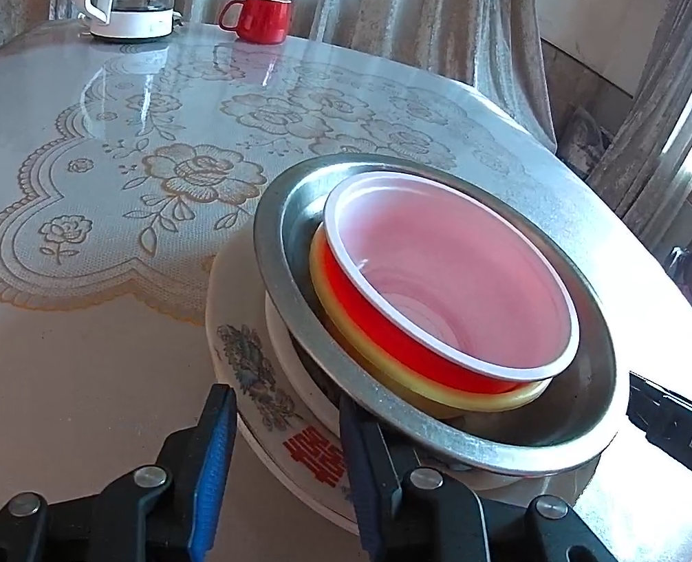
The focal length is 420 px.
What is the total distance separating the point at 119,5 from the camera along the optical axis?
452mm

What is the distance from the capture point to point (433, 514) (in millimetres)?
68

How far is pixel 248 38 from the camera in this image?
63.0 cm

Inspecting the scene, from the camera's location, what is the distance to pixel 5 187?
8.24 inches

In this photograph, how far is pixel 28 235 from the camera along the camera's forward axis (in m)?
0.189

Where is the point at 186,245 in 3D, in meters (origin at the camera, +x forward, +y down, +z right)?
(0.226, -0.020, -0.090)

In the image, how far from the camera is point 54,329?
158 millimetres

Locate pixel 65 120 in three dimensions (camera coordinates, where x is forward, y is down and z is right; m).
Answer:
(0.290, -0.144, -0.240)

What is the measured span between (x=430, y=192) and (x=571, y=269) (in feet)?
0.291

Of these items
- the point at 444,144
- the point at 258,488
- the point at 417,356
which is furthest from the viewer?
the point at 444,144

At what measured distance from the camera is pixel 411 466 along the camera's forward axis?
85 millimetres

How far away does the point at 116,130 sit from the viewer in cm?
29.9

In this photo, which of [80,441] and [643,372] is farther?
[643,372]

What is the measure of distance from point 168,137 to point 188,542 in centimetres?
32.4

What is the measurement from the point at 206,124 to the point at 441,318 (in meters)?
0.273

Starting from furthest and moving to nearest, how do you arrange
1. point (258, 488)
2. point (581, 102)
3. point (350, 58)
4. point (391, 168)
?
point (581, 102) > point (350, 58) > point (391, 168) > point (258, 488)

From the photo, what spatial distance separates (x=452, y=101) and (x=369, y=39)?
3.989ft

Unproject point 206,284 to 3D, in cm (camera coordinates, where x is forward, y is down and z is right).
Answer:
(21.0, 0.2, -7.2)

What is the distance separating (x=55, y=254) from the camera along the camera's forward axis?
0.187 metres

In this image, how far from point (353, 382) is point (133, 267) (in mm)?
151

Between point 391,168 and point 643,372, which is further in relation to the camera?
point 643,372

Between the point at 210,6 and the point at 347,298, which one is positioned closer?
the point at 347,298

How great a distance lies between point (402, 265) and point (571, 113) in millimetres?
2921
